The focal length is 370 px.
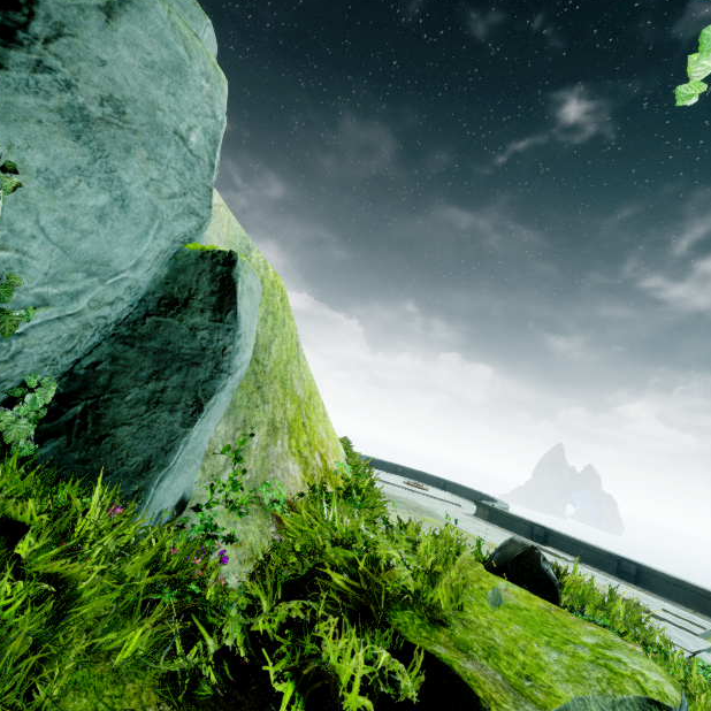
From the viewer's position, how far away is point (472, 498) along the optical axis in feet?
94.2

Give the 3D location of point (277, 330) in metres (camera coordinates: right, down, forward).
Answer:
(-1.37, -0.44, 6.47)

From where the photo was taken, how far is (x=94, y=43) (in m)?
2.68

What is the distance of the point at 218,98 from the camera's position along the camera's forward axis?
3.58m

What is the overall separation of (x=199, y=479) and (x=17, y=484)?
193cm

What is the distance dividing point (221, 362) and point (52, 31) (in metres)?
2.68

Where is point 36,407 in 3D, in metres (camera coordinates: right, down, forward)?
(-2.50, 0.41, 2.85)

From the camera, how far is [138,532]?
9.70 ft

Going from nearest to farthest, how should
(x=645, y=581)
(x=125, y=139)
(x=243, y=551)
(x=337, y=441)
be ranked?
(x=125, y=139) < (x=243, y=551) < (x=337, y=441) < (x=645, y=581)

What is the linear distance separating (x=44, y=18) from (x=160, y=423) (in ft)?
10.0

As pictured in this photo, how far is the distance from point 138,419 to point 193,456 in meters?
0.68

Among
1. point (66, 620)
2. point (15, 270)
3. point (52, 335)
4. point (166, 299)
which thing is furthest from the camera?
point (166, 299)

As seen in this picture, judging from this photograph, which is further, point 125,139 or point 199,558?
point 199,558

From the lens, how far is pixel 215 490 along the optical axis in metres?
4.31

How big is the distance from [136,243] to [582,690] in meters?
4.49

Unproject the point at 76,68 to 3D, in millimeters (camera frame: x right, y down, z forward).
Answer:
(-2014, -2072, 2610)

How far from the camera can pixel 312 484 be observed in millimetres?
5515

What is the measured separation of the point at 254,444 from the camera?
16.6 ft

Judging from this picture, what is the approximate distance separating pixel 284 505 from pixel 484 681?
3.11 m

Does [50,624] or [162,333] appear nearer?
[50,624]

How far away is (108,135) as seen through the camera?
283 centimetres

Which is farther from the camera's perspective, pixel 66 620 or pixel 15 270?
pixel 15 270

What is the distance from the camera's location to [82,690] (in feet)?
5.71
